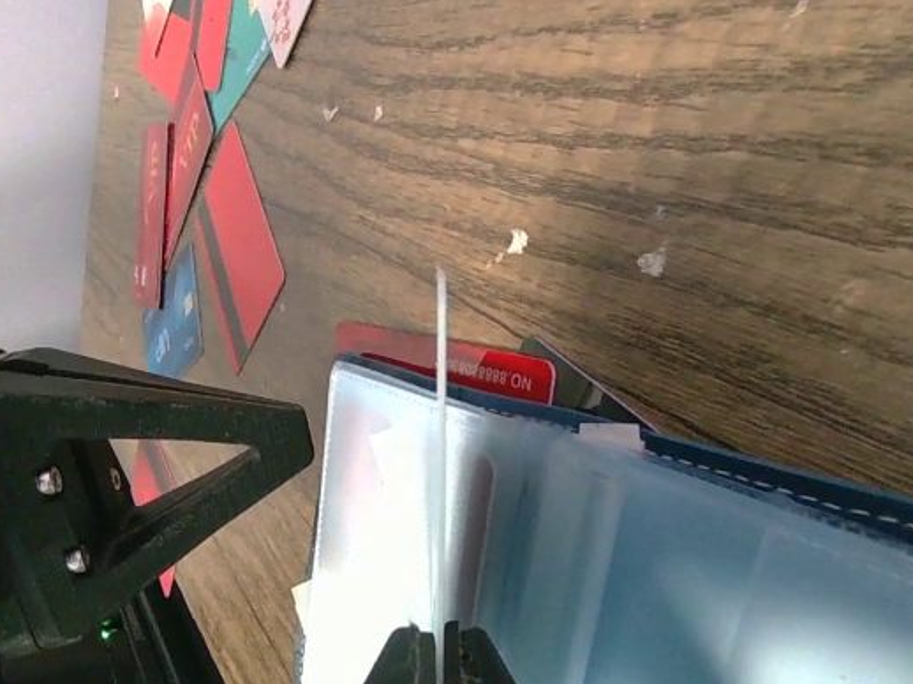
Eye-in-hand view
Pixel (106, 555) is 5.8 cm above the table.
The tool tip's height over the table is 3.8 cm.
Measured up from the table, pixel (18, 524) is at 7.9 cm.
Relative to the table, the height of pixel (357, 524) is 1.5 cm.
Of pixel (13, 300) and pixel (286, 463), pixel (13, 300) is higher.
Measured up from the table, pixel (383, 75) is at 0.0 cm.
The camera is 9.6 cm above the table.
